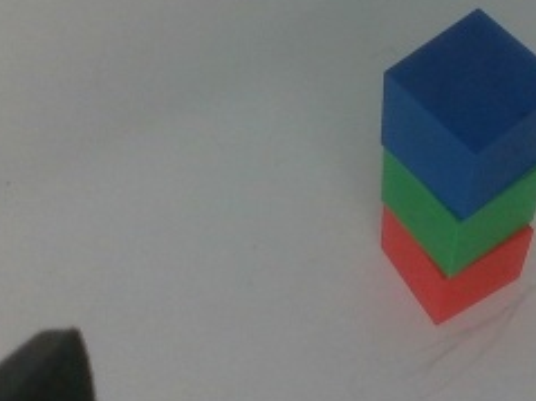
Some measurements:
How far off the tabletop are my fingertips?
343 millimetres
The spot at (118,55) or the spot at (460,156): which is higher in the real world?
The spot at (460,156)
